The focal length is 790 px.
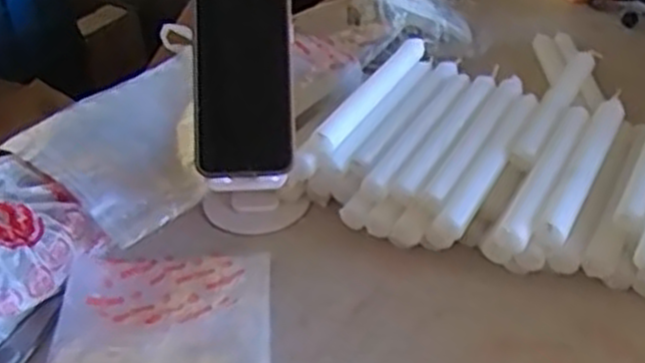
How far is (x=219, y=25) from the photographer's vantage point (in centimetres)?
65.3

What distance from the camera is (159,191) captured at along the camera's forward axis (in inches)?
25.60

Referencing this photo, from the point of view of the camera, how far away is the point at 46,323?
59.1 centimetres

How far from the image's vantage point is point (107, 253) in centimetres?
63.8

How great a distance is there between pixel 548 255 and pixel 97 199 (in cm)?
34.7

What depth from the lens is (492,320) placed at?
1.909 ft

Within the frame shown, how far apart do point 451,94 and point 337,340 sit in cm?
27.8

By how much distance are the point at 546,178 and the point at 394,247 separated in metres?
0.13

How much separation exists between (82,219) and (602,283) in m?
0.40

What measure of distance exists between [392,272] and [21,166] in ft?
1.03

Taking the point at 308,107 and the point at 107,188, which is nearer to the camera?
the point at 107,188

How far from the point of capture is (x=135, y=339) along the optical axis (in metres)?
0.57

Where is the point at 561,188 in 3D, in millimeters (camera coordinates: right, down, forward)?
(180, 4, 605)

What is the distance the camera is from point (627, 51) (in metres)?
0.97

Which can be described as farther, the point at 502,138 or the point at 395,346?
the point at 502,138

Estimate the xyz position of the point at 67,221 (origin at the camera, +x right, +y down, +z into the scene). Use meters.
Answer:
(-0.202, 0.031, 0.616)

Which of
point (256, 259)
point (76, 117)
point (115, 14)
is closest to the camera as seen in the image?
point (256, 259)

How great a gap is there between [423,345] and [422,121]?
0.710ft

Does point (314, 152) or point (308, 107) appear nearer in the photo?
point (314, 152)

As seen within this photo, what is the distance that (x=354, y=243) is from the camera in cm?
65.3

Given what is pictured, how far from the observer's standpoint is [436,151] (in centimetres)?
66.2

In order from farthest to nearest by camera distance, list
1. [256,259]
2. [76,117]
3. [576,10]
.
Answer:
[576,10], [76,117], [256,259]

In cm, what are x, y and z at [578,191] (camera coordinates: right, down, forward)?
(19.3, 0.6, 60.5)
